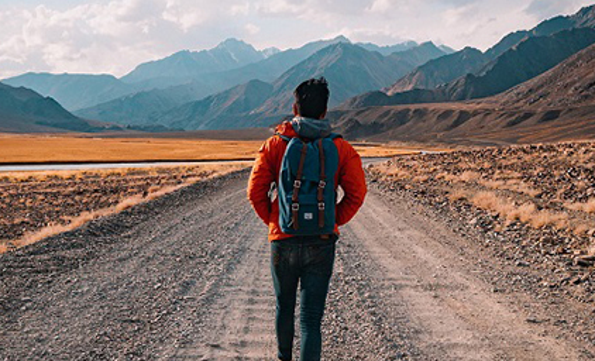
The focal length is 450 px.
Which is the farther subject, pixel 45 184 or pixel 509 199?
pixel 45 184

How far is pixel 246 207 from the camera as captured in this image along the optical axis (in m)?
17.1

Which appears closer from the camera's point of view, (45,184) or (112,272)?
(112,272)

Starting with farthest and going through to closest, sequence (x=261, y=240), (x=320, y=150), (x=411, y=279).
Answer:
(x=261, y=240) > (x=411, y=279) > (x=320, y=150)

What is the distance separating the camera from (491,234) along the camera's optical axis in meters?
11.1

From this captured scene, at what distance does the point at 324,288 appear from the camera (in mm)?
3837

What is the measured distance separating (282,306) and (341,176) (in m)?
1.29

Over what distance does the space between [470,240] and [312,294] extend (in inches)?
316

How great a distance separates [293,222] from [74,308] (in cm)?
450

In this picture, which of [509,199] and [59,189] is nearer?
[509,199]

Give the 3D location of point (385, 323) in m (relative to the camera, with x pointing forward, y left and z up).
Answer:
(5.73, -1.13, -1.84)

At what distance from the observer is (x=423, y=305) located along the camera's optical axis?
6393mm

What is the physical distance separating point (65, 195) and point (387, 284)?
2451 centimetres

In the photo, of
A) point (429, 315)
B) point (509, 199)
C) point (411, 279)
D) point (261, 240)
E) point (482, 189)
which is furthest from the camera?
point (482, 189)

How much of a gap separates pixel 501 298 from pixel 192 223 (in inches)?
387

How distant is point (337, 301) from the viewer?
6652 millimetres

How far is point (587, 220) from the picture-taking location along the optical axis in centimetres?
1113

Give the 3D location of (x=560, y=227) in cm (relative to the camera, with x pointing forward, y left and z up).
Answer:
(1072, -625, -113)

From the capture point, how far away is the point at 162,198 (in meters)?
20.7

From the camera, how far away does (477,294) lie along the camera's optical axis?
6856 millimetres

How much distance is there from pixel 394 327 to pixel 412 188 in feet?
56.4

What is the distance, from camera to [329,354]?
16.2 ft

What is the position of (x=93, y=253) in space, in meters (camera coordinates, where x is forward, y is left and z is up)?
(10.10, 4.57, -1.64)
